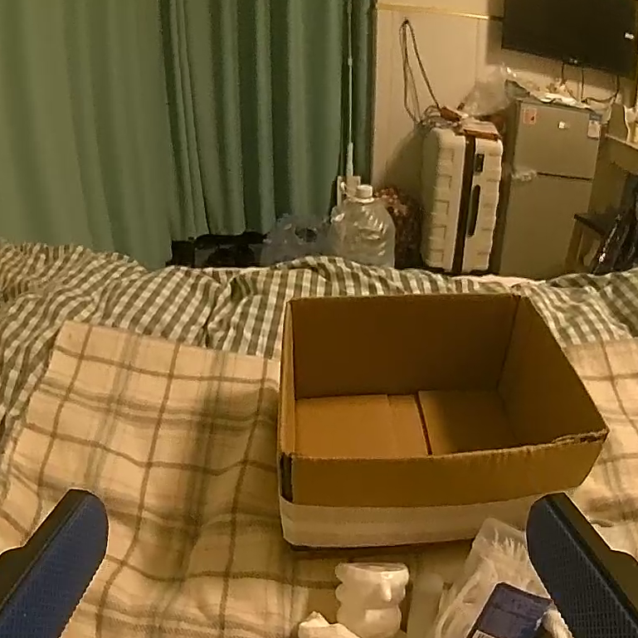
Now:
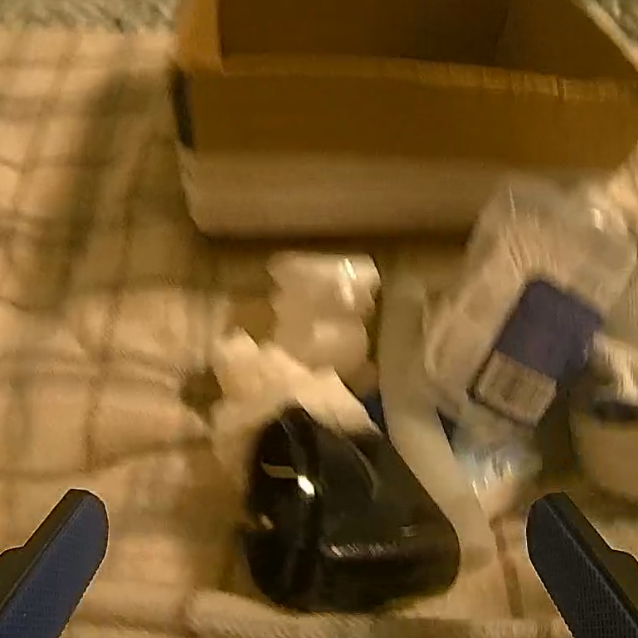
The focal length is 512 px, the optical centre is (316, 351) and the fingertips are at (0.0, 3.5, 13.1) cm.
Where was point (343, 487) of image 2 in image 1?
out of view
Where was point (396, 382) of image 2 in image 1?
out of view
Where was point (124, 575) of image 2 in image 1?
out of view
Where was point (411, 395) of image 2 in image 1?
out of view
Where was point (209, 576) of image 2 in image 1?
out of view
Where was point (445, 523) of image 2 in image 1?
out of view
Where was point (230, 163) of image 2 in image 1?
[313, 508]
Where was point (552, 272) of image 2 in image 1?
[515, 579]
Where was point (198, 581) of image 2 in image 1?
out of view
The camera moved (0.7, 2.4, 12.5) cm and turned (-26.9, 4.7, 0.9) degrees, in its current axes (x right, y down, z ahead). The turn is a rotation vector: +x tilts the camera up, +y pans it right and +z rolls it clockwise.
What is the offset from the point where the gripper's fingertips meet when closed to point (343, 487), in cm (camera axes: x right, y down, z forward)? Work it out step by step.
Match in image 1: out of view, so can't triangulate
Estimated depth ≈ 13.5 cm
Right of the camera = (x - centre x) * depth / focal length = (343 - 316) * 13.5 / 512 = 0.7 cm
Down from the camera = (y - centre y) * depth / focal length = (487 - 351) * 13.5 / 512 = 3.6 cm
Offset = (right, down, depth) - fingertips = (0.7, 3.6, 13.5) - (0.0, 3.5, 13.1) = (0.7, 0.1, 0.4) cm
If I closed now, would that point be between the fingertips? yes
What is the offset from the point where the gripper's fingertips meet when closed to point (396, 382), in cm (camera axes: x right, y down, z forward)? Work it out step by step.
Match in image 1: out of view, so can't triangulate
Estimated depth ≈ 20.8 cm
Right of the camera = (x - centre x) * depth / focal length = (396 - 316) * 20.8 / 512 = 3.2 cm
Down from the camera = (y - centre y) * depth / focal length = (382 - 351) * 20.8 / 512 = 1.3 cm
Offset = (right, down, depth) - fingertips = (3.2, 1.3, 20.8) - (0.0, 3.5, 13.1) = (3.2, -2.2, 7.7) cm
If I closed now, would that point be between the fingertips? no
